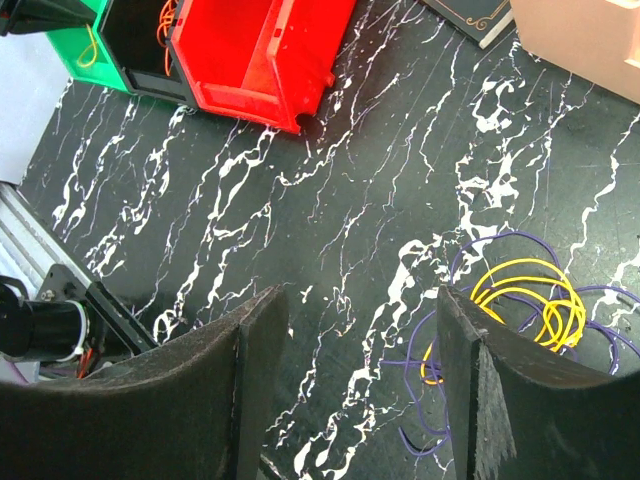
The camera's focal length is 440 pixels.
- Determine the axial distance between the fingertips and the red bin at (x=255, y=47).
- 34.2 cm
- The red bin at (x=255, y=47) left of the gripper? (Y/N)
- Y
